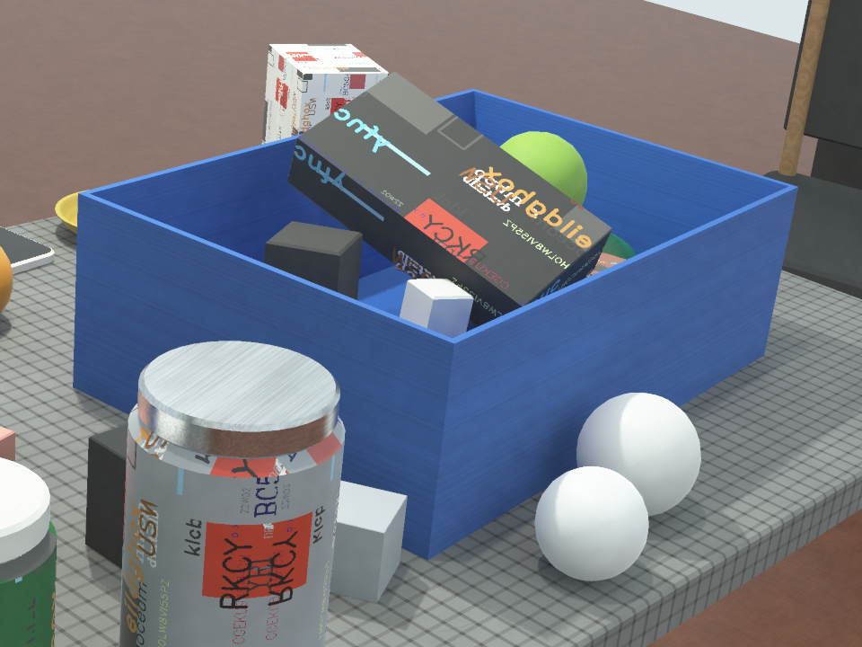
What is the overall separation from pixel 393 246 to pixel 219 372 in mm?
302

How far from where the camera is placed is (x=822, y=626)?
92.22 inches

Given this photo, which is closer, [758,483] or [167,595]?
[167,595]

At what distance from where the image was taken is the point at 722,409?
3.465ft

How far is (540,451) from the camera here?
36.11 inches

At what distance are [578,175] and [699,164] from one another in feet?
0.34

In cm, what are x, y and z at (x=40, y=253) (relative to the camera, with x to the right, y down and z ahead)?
(-26.4, -4.7, 114.8)

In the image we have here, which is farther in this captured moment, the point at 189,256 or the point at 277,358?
the point at 189,256

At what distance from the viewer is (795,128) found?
2.67 meters

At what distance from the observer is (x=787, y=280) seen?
1.28 meters

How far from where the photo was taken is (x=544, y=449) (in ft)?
3.02

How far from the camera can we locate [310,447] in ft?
2.17

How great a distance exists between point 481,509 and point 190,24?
4335mm

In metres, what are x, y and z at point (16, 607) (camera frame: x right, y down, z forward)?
(-0.155, 0.106, 0.632)

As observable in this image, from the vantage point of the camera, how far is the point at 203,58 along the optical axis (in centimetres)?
470.4

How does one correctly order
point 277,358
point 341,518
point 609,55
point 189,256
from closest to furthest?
point 277,358 < point 341,518 < point 189,256 < point 609,55

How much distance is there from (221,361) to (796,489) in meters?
0.41

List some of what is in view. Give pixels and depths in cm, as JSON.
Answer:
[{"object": "jar", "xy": [231, 499], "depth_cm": 64.9}]
